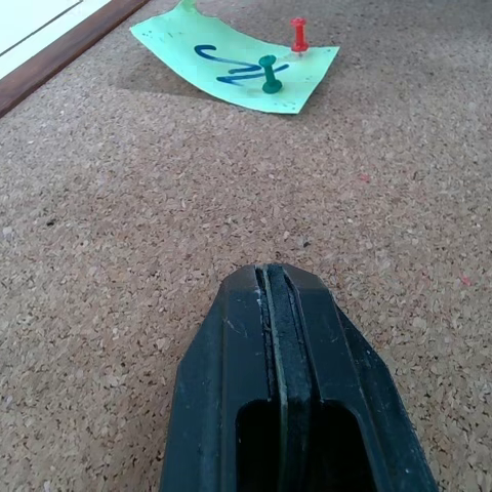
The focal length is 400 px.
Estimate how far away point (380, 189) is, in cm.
13.0
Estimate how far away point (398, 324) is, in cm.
10.2
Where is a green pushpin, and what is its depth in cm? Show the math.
Position in the image: (272, 86)
Endpoints: (268, 55), (273, 93)
Apparent size = sqrt((273 - 268)^2 + (93 - 55)^2) = 38 px
Actual size: about 1.5 cm
Depth = focal length * actual size / apparent size = 400 * 1.5 / 38 = 15.8 cm
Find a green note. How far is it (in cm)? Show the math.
Position in the image: (212, 55)
Endpoints: (134, 26), (316, 85)
Apparent size = sqrt((316 - 134)^2 + (85 - 26)^2) = 191 px
Actual size: about 7.9 cm
Depth = focal length * actual size / apparent size = 400 * 7.9 / 191 = 16.5 cm
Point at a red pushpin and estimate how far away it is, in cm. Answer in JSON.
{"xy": [301, 45], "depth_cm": 18.0}
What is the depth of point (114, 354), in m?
0.100
